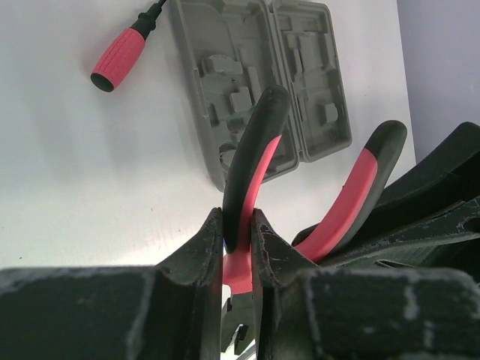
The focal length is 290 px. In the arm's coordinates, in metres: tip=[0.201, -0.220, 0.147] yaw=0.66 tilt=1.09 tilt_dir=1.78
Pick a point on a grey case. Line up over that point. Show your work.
Grey case: at (242, 46)
Going straight down, the gripper lands at: (137, 208)
Offset right in the picture ≈ 0.112 m
Offset up in the picture ≈ 0.177 m
Picture right, in the arm's axes = (cos(yaw), sin(yaw)) = (cos(0.66), sin(0.66)) = (0.790, 0.613)
Picture up, in the arm's axes = (-sin(yaw), cos(yaw)) = (-0.613, 0.790)
Move = offset right × picture right + offset up × picture up = 0.112 × (0.790, 0.613) + 0.177 × (-0.613, 0.790) = (-0.020, 0.208) m
New position = tip + move = (0.201, -0.220) + (-0.020, 0.208) = (0.181, -0.012) m
Length of the move = √((-0.020)² + 0.208²) = 0.209 m
Lined up already (within 0.02 m)? 0.209 ≥ 0.02, so no
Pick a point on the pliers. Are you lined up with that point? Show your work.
Pliers: at (355, 202)
Going straight down, the gripper lands at: (137, 208)
Offset right in the picture ≈ 0.027 m
Offset up in the picture ≈ 0.007 m
Picture right, in the arm's axes = (cos(yaw), sin(yaw)) = (cos(0.66), sin(0.66)) = (0.790, 0.613)
Picture up, in the arm's axes = (-sin(yaw), cos(yaw)) = (-0.613, 0.790)
Move = offset right × picture right + offset up × picture up = 0.027 × (0.790, 0.613) + 0.007 × (-0.613, 0.790) = (0.017, 0.022) m
New position = tip + move = (0.201, -0.220) + (0.017, 0.022) = (0.218, -0.198) m
Length of the move = √(0.017² + 0.022²) = 0.028 m
Lined up (within 0.02 m)? 0.028 ≥ 0.02, so no
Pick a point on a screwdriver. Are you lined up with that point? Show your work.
Screwdriver: at (122, 54)
Going straight down, the gripper lands at: (137, 208)
Offset right in the picture ≈ -0.022 m
Offset up in the picture ≈ 0.122 m
Picture right, in the arm's axes = (cos(yaw), sin(yaw)) = (cos(0.66), sin(0.66)) = (0.790, 0.613)
Picture up, in the arm's axes = (-sin(yaw), cos(yaw)) = (-0.613, 0.790)
Move = offset right × picture right + offset up × picture up = -0.022 × (0.790, 0.613) + 0.122 × (-0.613, 0.790) = (-0.092, 0.083) m
New position = tip + move = (0.201, -0.220) + (-0.092, 0.083) = (0.109, -0.137) m
Length of the move = √((-0.092)² + 0.083²) = 0.124 m
Lined up (within 0.02 m)? 0.124 ≥ 0.02, so no
